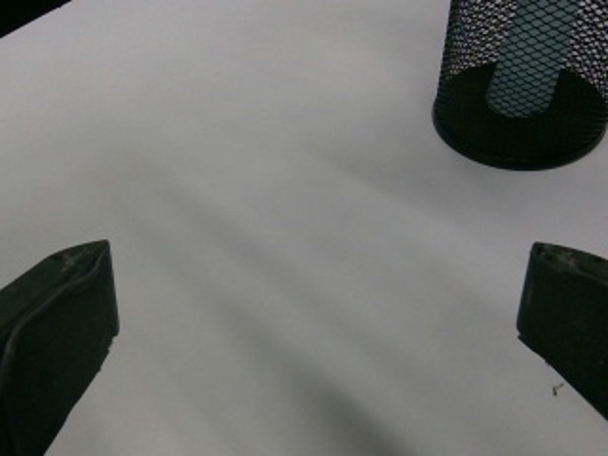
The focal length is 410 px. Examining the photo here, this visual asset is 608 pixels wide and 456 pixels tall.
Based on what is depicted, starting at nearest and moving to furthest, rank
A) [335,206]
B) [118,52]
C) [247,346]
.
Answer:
[247,346] → [335,206] → [118,52]

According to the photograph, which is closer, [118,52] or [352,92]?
[352,92]

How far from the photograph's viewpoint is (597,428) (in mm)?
139

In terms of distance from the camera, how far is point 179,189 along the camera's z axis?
9.11 inches

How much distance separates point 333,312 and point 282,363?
0.098 ft

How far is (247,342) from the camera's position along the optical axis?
17.2 centimetres

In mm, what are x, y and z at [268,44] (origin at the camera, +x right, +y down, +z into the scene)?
(-27, -138, 309)

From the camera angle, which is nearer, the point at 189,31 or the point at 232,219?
the point at 232,219

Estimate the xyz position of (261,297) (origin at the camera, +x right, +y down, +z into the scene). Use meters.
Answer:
(-0.019, 0.031, 0.184)

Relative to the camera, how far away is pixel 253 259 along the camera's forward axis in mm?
196

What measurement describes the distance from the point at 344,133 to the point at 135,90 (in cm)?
16.8

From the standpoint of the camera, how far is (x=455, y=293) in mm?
173

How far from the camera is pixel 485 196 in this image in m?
0.20

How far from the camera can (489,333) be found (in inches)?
6.36

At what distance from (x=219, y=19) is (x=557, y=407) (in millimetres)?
349

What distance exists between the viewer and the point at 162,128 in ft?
0.88

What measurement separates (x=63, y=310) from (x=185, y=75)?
275mm
